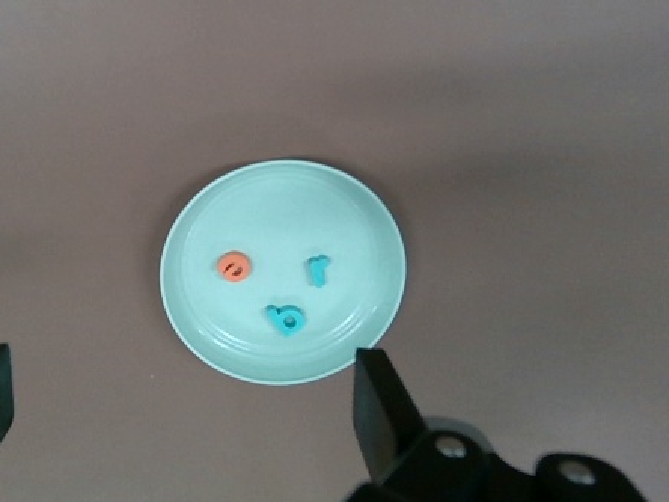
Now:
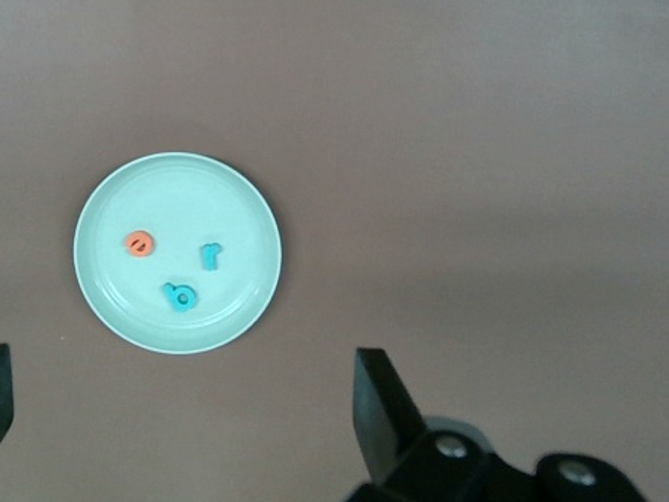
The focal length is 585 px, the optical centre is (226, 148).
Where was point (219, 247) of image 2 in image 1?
[327, 260]
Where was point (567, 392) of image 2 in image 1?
out of view
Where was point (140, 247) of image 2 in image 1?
[236, 271]
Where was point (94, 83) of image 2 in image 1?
[159, 84]
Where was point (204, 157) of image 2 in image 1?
[305, 162]
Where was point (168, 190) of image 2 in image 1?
[262, 202]
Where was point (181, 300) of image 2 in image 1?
[287, 323]
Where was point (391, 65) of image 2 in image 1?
[521, 26]
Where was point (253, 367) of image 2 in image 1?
hidden
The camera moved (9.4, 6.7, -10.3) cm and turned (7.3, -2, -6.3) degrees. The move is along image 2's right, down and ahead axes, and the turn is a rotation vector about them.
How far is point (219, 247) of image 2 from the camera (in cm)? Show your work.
Same point in image 1: (327, 260)
Lens distortion: small
Corrected for the turn = (327, 260) rotated by (-7.3, 2, 6.3) degrees = (334, 353)
Shift in x = 334 - 219 = 115 px
Pixels from centre = 334 - 226 = 108 px
Depth = (focal length · move right - pixels from centre · move ahead) / shift = (585 · 9.4 - 108 · (-10.3)) / 115 = (5499 - (-1112.4)) / 115 = 6611.4 / 115 = 57.5 cm
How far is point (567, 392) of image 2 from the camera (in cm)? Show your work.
Same point in image 1: out of view, so can't triangulate
Estimated depth ≈ 57.3 cm
